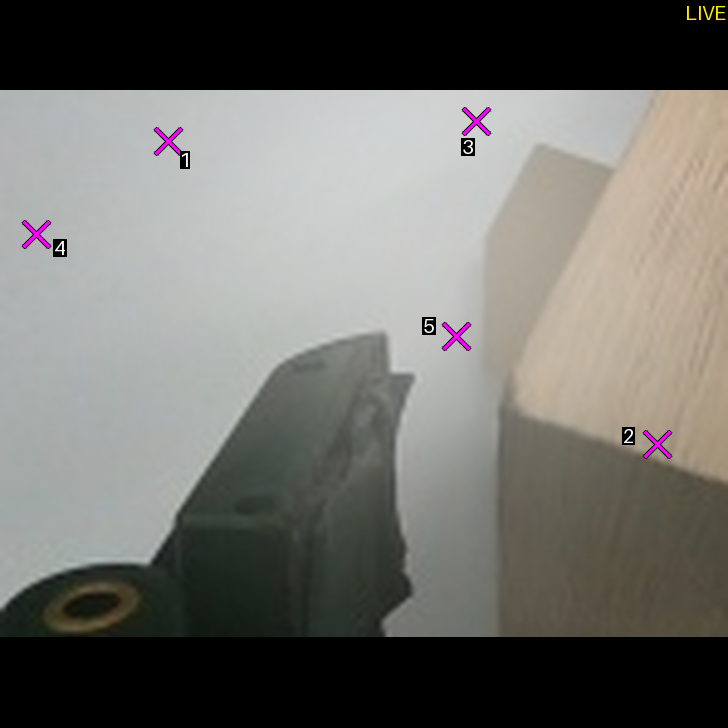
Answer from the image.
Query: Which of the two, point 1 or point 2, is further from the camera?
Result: point 1
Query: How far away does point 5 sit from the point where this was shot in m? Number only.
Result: 0.220
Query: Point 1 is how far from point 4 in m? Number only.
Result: 0.038
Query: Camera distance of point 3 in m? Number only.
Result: 0.257
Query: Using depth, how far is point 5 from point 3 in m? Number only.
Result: 0.065
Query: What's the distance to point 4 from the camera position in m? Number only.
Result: 0.249
